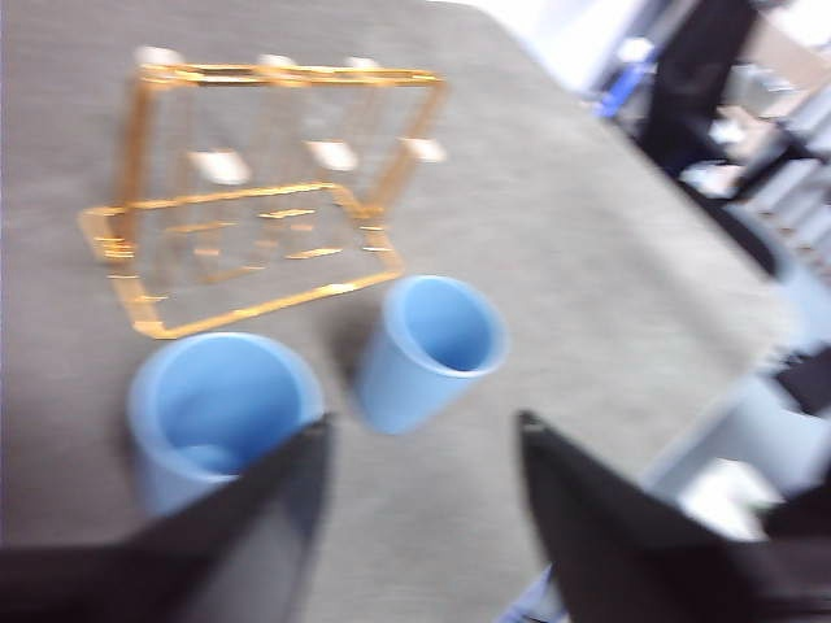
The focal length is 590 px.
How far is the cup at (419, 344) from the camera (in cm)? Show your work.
Real size ≈ 12.0 cm
Endpoints: (355, 392), (483, 298)
Size in the image = √((483 - 355)² + (392 - 298)²) = 159 px
Distance = focal length · real size / size in the image = 590 · 12.0 / 159 = 44.5 cm
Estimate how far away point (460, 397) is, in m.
0.500
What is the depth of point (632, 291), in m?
0.707
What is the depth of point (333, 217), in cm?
57.4
